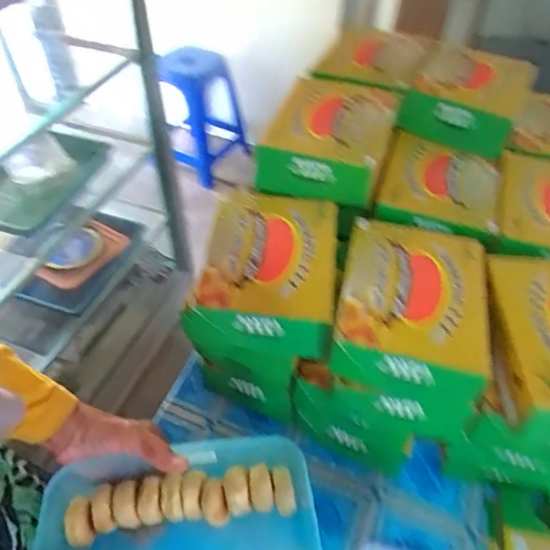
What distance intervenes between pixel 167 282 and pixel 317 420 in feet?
3.088

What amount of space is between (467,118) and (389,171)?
0.120 metres

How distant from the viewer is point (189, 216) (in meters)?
1.791

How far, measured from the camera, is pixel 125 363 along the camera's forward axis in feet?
4.577

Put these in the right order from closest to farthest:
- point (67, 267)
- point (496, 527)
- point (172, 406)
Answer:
point (496, 527), point (172, 406), point (67, 267)

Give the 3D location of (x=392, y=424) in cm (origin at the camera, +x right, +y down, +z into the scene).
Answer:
(11.0, 14.0, 44.6)

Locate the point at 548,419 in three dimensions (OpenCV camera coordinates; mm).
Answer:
(216, 114, 375)

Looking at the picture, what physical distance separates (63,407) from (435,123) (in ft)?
1.658

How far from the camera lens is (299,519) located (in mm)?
466

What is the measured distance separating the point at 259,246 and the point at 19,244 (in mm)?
656

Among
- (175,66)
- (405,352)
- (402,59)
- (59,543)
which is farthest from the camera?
(175,66)

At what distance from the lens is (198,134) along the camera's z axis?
2.119 m

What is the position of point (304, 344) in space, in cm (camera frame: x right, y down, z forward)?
(2.7, 6.3, 43.3)

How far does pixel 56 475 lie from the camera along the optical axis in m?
0.430

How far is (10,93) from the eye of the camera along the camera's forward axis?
104.3 cm

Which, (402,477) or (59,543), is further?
(402,477)

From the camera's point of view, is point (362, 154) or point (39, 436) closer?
point (39, 436)

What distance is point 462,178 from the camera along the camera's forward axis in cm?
53.6

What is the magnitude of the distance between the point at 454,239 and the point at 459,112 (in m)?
0.174

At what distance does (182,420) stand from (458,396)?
322 millimetres

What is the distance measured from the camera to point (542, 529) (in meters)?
0.474

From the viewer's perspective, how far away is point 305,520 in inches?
18.26
